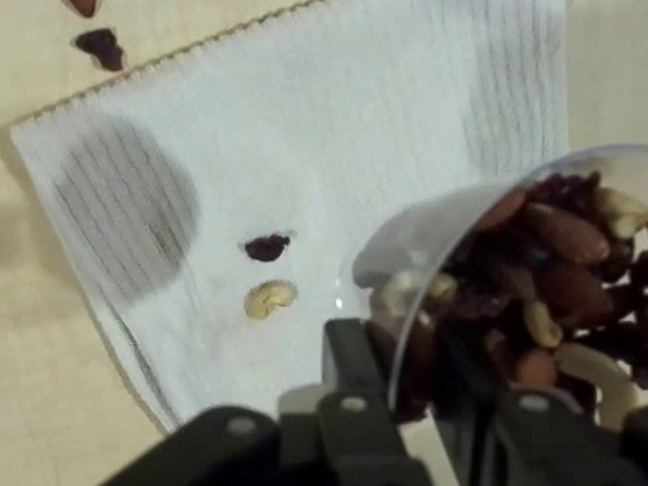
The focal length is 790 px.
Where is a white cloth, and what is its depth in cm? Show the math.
Pixel: (378, 100)
Edges: (86, 291), (564, 86)
Span in pixels = sqrt((564 - 86)^2 + (291 - 86)^2) = 520 px
Physical span: about 22.7 cm
Distance = focal length * physical span / span in pixels = 790 * 22.7 / 520 = 34.5 cm
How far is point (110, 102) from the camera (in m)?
0.303
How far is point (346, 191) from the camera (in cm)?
34.6
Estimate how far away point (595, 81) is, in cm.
36.0
